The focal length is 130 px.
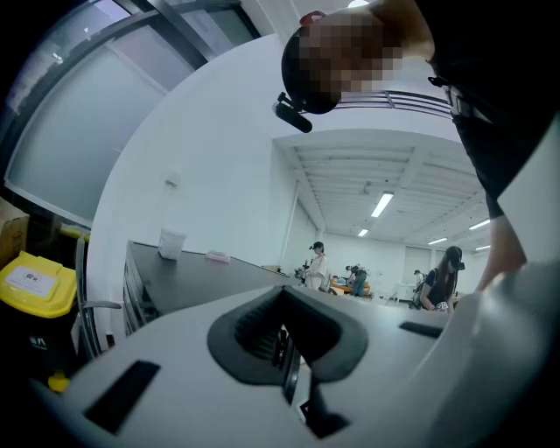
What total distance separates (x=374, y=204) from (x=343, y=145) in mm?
1984

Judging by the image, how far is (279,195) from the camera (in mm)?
1940

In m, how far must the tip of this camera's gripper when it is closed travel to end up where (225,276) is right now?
0.345

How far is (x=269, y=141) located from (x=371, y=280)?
570.8cm

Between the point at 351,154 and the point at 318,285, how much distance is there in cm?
211.7

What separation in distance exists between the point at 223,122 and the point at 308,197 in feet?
8.442

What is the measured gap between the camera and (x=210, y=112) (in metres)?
0.767

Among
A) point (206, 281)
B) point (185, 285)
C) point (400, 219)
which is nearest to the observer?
point (185, 285)

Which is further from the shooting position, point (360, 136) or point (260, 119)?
point (260, 119)

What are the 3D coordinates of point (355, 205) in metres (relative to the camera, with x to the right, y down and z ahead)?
(2.008, -0.471, 3.188)

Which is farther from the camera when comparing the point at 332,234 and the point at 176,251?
the point at 332,234

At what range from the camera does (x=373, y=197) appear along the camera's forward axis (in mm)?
2571

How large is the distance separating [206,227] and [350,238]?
5.416 meters

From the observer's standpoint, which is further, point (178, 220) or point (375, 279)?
point (375, 279)

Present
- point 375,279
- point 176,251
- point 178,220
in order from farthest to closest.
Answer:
point 375,279
point 178,220
point 176,251

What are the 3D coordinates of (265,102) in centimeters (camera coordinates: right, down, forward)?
(-17.3, -147.5, 127.9)

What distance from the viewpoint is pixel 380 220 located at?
352.0cm

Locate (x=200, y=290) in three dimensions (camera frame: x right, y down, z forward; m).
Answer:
(-0.162, 0.140, 0.230)

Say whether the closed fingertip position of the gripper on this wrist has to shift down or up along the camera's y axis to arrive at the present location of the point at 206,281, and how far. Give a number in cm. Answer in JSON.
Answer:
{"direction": "down", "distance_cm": 9.4}

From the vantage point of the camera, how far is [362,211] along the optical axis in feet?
11.090

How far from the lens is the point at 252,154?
1.287m

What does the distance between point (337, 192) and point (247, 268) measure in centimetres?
285.4

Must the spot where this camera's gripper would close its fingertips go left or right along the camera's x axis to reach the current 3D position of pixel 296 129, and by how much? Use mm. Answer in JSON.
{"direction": "right", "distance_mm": 193}

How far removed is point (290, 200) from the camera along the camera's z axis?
2311 millimetres

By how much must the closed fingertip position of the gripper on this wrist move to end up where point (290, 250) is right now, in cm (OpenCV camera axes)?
(23.0, 58.5, 286.5)

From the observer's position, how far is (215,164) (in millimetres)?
937

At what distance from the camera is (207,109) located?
74.3 centimetres
